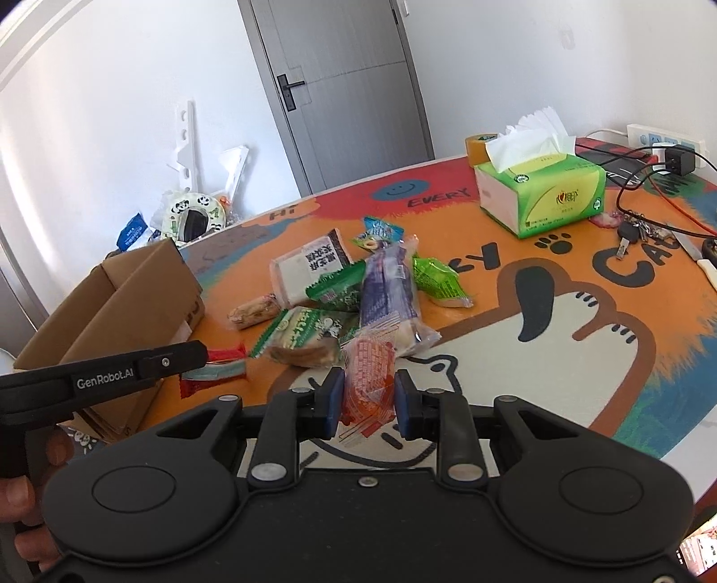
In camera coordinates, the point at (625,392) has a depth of 15.7 centimeters.
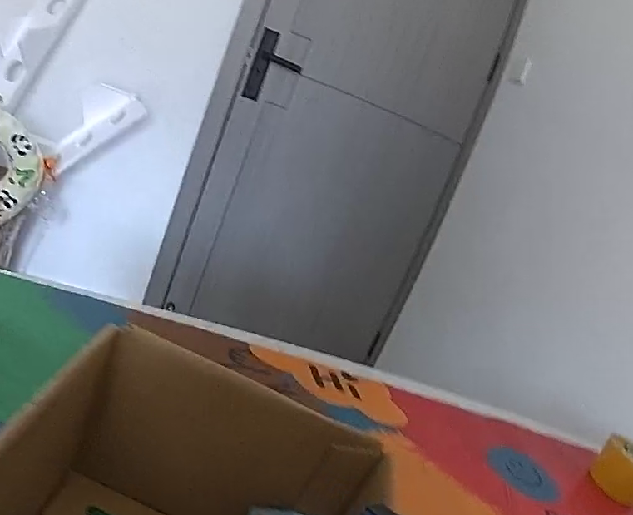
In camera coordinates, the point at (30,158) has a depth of 147.7 centimeters.
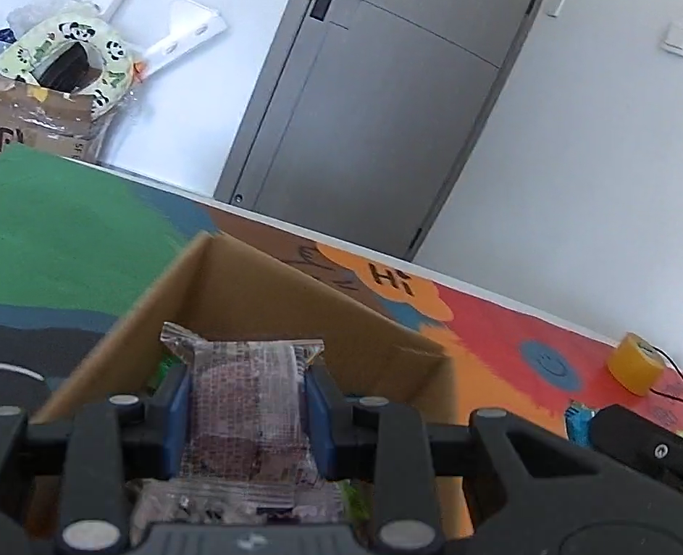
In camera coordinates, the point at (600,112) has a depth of 138.3 centimeters.
